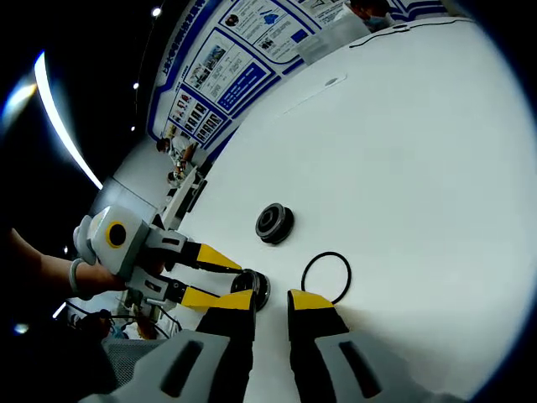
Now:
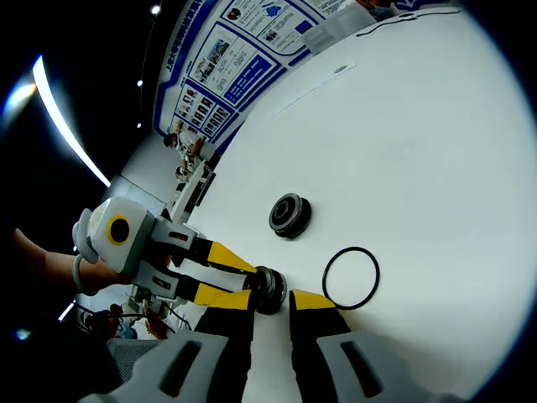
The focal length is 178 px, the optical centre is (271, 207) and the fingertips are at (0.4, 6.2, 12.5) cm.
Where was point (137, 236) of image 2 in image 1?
[133, 241]
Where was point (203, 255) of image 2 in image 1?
[193, 256]
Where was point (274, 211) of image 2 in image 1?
[260, 220]
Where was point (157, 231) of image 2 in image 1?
[151, 238]
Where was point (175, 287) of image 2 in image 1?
[165, 290]
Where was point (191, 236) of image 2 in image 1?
[182, 240]
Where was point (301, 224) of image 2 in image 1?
[284, 231]
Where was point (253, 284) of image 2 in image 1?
[241, 286]
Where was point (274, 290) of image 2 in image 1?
[258, 291]
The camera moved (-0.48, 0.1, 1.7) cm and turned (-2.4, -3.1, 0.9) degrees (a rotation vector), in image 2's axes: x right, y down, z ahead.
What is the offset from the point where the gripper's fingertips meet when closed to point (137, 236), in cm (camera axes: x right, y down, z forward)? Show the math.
In image 1: (133, 241)
Lens distortion: too large to triangulate
Depth ≈ 13.7 cm
Right of the camera ≈ -13.3 cm
Down from the camera ≈ 2.8 cm
From the fingertips = (right, down, depth) - fingertips = (-13.3, 2.8, 13.7) - (0.4, 6.2, 12.5) = (-13.7, -3.4, 1.2) cm
Between the fingers? no
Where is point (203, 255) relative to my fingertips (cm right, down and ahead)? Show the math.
In image 1: (193, 256)
Lens distortion: small
With the camera's turn undone = (193, 256) rotated by (2.4, 3.1, -0.9) degrees = (206, 248)
Disparity in y = 248 - 255 = -7 px, too small to triangulate
Depth ≈ 15.0 cm
Right of the camera ≈ -6.2 cm
Down from the camera ≈ 4.4 cm
From the fingertips = (right, down, depth) - fingertips = (-6.2, 4.4, 15.0) - (0.4, 6.2, 12.5) = (-6.6, -1.8, 2.5) cm
Between the fingers? no
